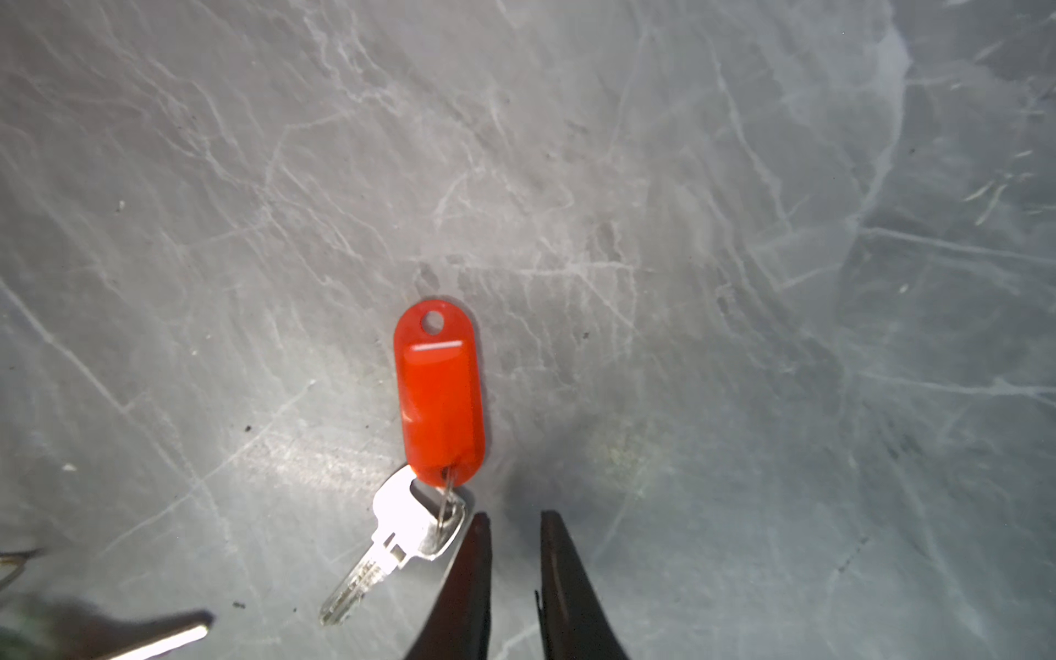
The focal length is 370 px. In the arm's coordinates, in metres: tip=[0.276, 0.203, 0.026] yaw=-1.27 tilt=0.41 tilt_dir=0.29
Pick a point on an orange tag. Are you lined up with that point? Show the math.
Orange tag: pixel (440, 394)
Going straight down, the gripper lands at: (510, 501)
Error right in the picture ~ -0.019 m
Error up in the picture ~ 0.030 m
Picture right, in the arm's axes = (cos(yaw), sin(yaw)) = (cos(-1.27), sin(-1.27)) = (0.296, -0.955)
Picture up, in the arm's axes = (-sin(yaw), cos(yaw)) = (0.955, 0.296)
Move = error right * picture right + error up * picture up = -0.019 * (0.296, -0.955) + 0.030 * (0.955, 0.296) = (0.023, 0.027) m
New position = tip + move = (0.276, 0.203) + (0.023, 0.027) = (0.299, 0.230) m
Distance to move = sqrt(0.023**2 + 0.027**2) = 0.035 m
Lined up (within 0.02 m)? 0.035 >= 0.02, so no
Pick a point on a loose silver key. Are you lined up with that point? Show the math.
Loose silver key: pixel (401, 532)
Going straight down, the gripper lands at: (510, 501)
Error right in the picture ~ -0.031 m
Error up in the picture ~ -0.008 m
Picture right, in the arm's axes = (cos(yaw), sin(yaw)) = (cos(-1.27), sin(-1.27)) = (0.296, -0.955)
Picture up, in the arm's axes = (-sin(yaw), cos(yaw)) = (0.955, 0.296)
Move = error right * picture right + error up * picture up = -0.031 * (0.296, -0.955) + (-0.008) * (0.955, 0.296) = (-0.017, 0.027) m
New position = tip + move = (0.276, 0.203) + (-0.017, 0.027) = (0.259, 0.230) m
Distance to move = sqrt((-0.017)**2 + 0.027**2) = 0.032 m
Lined up (within 0.02 m)? 0.032 >= 0.02, so no
